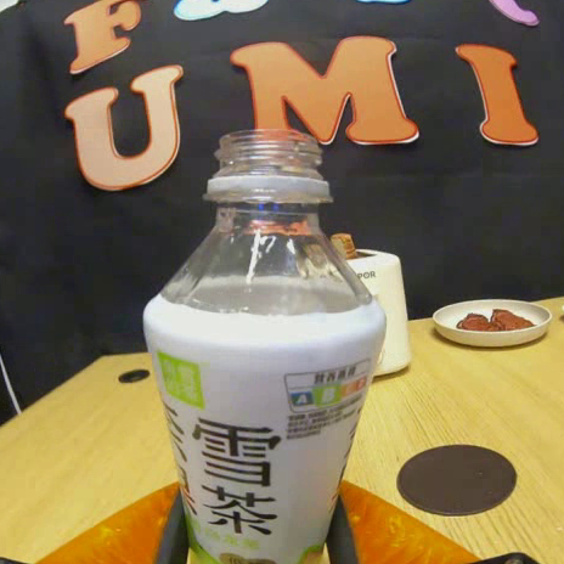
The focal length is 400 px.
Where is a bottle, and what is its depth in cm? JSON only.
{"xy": [264, 401], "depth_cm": 7.9}
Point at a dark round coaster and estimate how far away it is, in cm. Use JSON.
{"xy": [456, 479], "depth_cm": 23.7}
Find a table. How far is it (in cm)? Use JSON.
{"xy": [55, 473], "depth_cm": 30.7}
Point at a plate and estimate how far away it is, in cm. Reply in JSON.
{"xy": [491, 322], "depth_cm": 51.1}
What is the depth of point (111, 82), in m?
0.678
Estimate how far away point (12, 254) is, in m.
0.770
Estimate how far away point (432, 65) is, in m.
0.595
